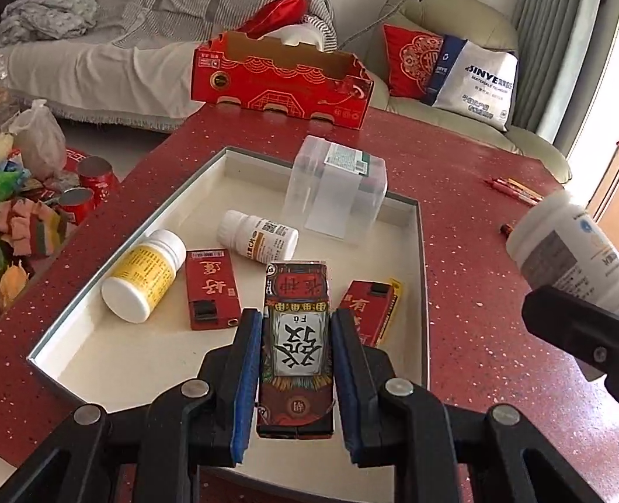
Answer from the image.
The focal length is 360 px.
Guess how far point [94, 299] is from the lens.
190 mm.
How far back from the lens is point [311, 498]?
137 mm.
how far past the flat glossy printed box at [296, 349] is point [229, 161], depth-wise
244 mm.
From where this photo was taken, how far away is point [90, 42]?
1154 mm.
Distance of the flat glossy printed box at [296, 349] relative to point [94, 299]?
149 mm.
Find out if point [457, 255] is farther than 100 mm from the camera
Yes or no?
Yes.
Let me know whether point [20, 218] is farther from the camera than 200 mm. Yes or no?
Yes.
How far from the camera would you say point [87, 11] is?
1281 mm.
